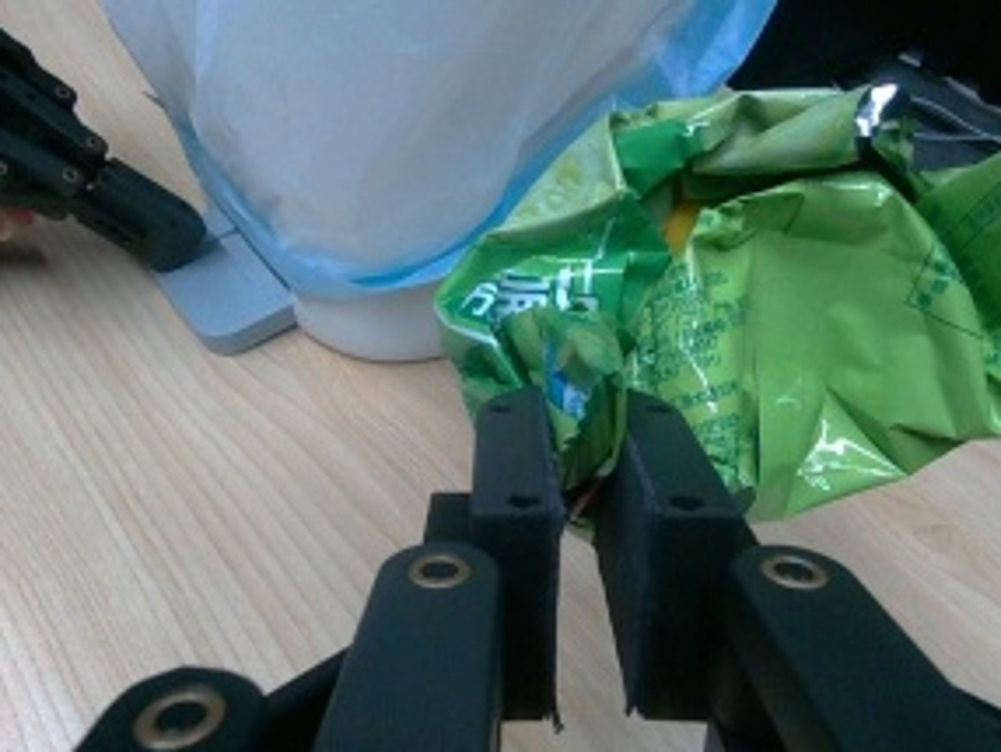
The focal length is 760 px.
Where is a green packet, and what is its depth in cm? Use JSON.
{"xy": [855, 302], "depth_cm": 12.3}
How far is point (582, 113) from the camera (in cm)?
21.8
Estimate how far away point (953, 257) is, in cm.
12.3
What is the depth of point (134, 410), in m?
0.27
